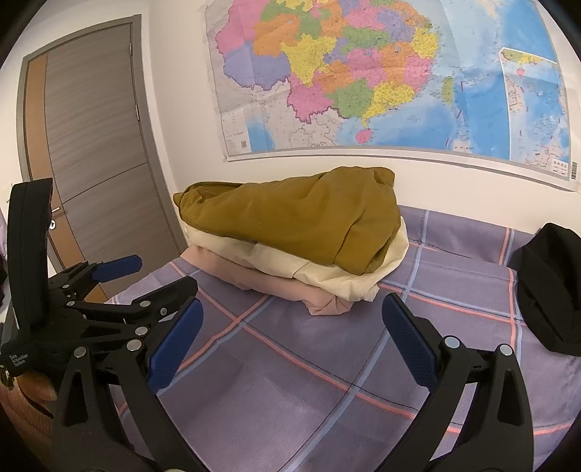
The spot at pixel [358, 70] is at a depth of 35.4cm.
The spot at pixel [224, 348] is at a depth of 28.5cm.
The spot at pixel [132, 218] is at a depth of 117.2cm.
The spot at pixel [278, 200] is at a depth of 37.3cm.
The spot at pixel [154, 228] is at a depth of 130.5cm.
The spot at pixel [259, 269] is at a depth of 36.0cm.
